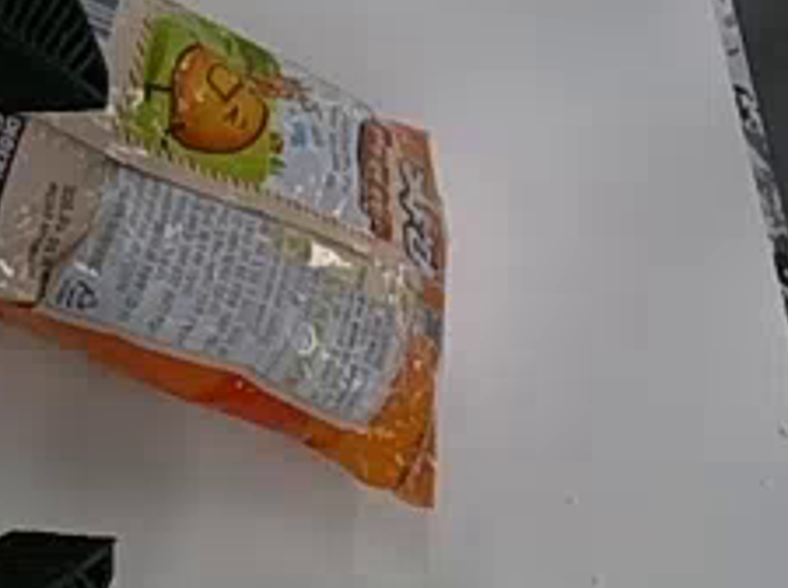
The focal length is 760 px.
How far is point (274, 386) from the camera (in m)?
0.246
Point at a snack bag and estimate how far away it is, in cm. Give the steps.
Pixel: (194, 229)
Edges: (89, 356), (193, 15)
Apparent size = √((193 − 89)² + (356 − 15)²) = 357 px
Physical size ≈ 11.9 cm
Distance from the camera = focal length × physical size ÷ apparent size = 760 × 11.9 ÷ 357 = 25.3 cm
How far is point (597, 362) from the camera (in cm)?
39.4
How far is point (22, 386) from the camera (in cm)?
24.5
